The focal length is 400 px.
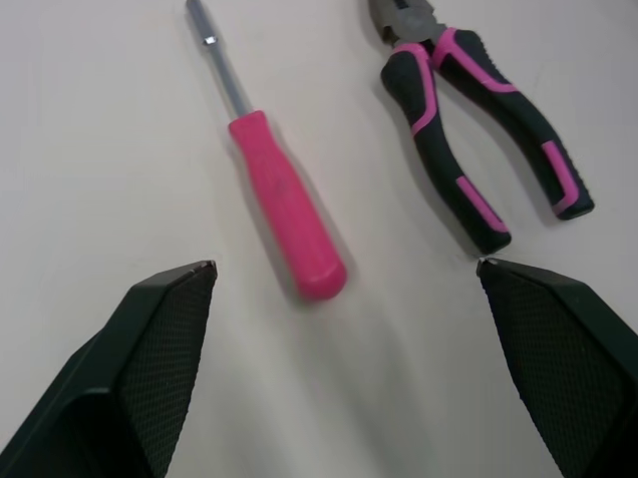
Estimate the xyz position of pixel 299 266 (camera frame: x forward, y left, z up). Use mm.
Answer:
(153, 8, -11)

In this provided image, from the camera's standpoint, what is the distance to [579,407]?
0.065 m

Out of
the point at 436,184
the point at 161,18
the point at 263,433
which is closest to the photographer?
the point at 263,433

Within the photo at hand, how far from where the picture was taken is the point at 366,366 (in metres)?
0.151

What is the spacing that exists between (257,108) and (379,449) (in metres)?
0.164

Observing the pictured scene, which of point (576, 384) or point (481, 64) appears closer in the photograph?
point (576, 384)

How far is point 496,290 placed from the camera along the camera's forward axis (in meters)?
0.094

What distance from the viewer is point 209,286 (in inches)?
3.90

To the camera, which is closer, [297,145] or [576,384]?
[576,384]

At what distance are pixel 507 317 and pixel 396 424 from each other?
0.075 metres

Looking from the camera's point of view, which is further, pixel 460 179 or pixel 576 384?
pixel 460 179

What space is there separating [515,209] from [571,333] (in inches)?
4.38

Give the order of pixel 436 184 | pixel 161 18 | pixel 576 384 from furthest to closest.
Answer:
pixel 161 18 → pixel 436 184 → pixel 576 384

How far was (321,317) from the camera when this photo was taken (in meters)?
0.159

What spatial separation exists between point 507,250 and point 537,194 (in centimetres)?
2.9

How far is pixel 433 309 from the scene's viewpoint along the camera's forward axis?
0.156 metres

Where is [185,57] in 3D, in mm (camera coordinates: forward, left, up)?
(218, 75, 102)

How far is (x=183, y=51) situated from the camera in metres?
0.220

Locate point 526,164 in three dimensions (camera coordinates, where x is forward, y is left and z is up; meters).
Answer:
(0.172, -0.092, 0.033)

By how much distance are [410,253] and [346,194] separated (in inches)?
1.54

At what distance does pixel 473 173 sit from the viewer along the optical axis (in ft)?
0.574

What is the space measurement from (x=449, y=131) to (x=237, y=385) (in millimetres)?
147

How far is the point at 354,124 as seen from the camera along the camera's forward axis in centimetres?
19.2
